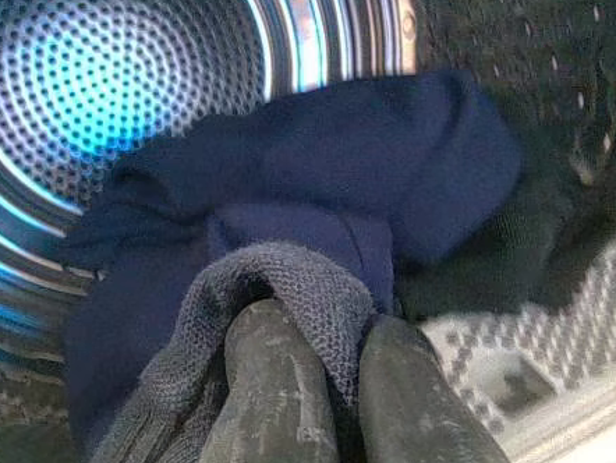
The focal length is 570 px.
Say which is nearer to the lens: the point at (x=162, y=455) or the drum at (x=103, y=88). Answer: the point at (x=162, y=455)
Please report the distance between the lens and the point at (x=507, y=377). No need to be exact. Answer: 8 inches
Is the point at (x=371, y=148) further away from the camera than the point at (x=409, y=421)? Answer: yes
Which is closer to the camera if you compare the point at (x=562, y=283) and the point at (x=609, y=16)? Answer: the point at (x=562, y=283)
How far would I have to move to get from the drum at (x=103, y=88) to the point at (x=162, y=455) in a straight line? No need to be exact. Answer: 22 inches
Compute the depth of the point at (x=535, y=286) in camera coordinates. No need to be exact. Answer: 9 inches
